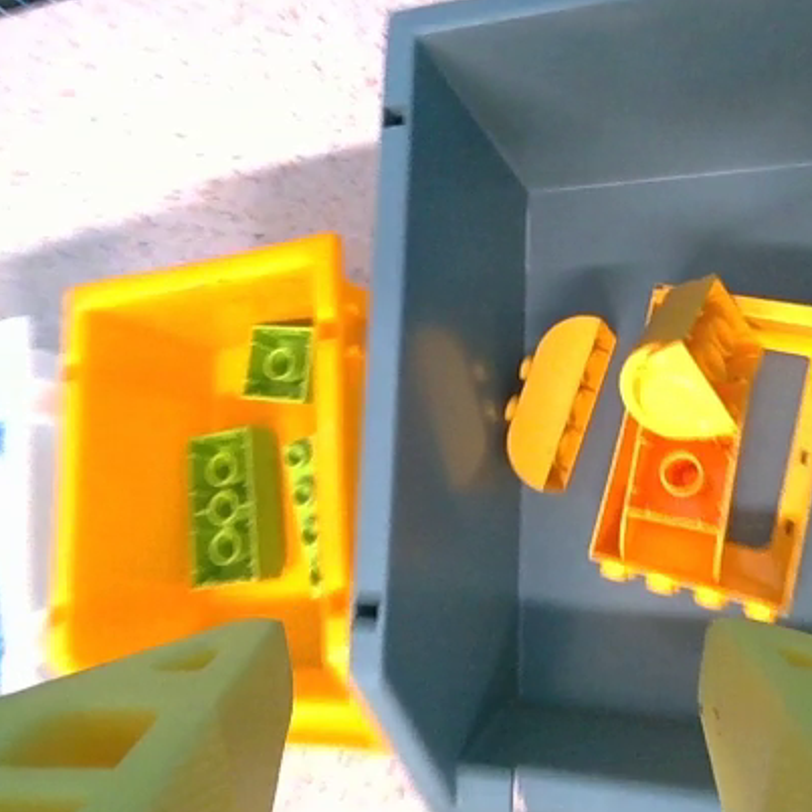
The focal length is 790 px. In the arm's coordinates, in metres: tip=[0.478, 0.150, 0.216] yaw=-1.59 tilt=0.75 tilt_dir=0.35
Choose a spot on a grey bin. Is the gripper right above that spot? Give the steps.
Grey bin: pixel (441, 275)
Spot straight below the gripper: (663, 585)
Error right in the image ≈ -0.055 m
Error up in the image ≈ 0.093 m
Image right, in the arm's axes = (cos(yaw), sin(yaw)) = (cos(-1.59), sin(-1.59)) = (-0.019, -1.000)
Image up, in the arm's axes = (-sin(yaw), cos(yaw)) = (1.000, -0.019)
Move = error right × image right + error up × image up = -0.055 × (-0.019, -1.000) + 0.093 × (1.000, -0.019) = (0.094, 0.053) m
New position = tip + move = (0.478, 0.150) + (0.094, 0.053) = (0.572, 0.203) m
Distance to move = √(0.094² + 0.053²) = 0.108 m
Lined up (within 0.02 m)? 0.108 ≥ 0.02, so no
